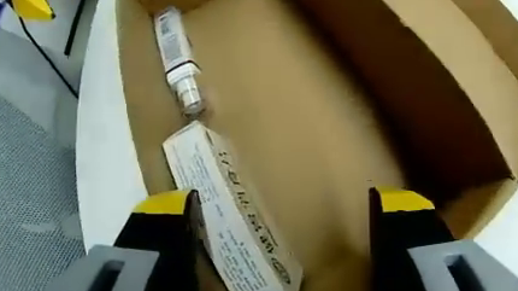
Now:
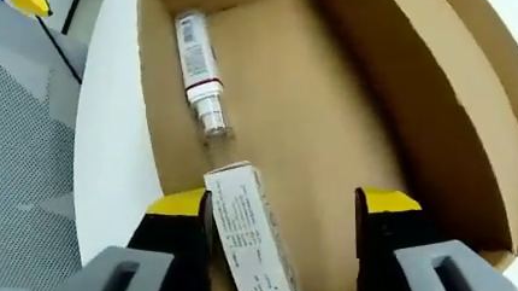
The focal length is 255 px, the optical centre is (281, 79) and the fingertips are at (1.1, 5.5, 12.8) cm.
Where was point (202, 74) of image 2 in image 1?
[179, 58]
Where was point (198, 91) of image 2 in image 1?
[175, 73]
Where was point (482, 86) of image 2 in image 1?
[459, 38]
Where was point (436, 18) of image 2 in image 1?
out of view
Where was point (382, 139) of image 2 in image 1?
[358, 98]
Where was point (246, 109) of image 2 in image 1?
[224, 87]
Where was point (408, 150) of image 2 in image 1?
[387, 104]
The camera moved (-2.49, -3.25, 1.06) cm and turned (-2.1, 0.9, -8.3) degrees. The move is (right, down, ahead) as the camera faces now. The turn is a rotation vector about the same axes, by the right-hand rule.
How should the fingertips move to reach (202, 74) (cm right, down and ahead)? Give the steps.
In image 1: (179, 58)
Lens distortion: small
Corrected for the turn = (179, 58) rotated by (2.1, -0.9, 8.3) degrees = (179, 33)
Parallax in y = 33 - 74 = -41 px
Pixels from centre = 33 - 79 = -46 px
Depth = (focal length * move down - pixels from centre * move ahead) / parallax = (255 * (-3.25) - (-46) * 1.06) / (-41) = (-828.75 - (-48.76)) / (-41) = -779.99 / (-41) = 19.0 cm
Right of the camera ≈ -6.1 cm
Down from the camera ≈ -0.4 cm
From the fingertips = (right, down, depth) - fingertips = (-6.1, -0.4, 19.0) - (1.1, 5.5, 12.8) = (-7.2, -5.9, 6.2) cm
Is that point where the fingertips would close? no
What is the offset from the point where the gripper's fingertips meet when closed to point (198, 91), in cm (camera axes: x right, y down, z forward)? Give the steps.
In image 1: (175, 73)
Lens distortion: small
Corrected for the turn = (175, 73) rotated by (2.1, -0.9, 8.3) degrees = (173, 48)
Parallax in y = 48 - 91 = -43 px
Pixels from centre = 48 - 79 = -31 px
Depth = (focal length * move down - pixels from centre * move ahead) / parallax = (255 * (-3.25) - (-31) * 1.06) / (-43) = (-828.75 - (-32.86)) / (-43) = -795.89 / (-43) = 18.5 cm
Right of the camera ≈ -6.3 cm
Down from the camera ≈ 0.9 cm
From the fingertips = (right, down, depth) - fingertips = (-6.3, 0.9, 18.5) - (1.1, 5.5, 12.8) = (-7.4, -4.6, 5.7) cm
Is that point where the fingertips would close? no
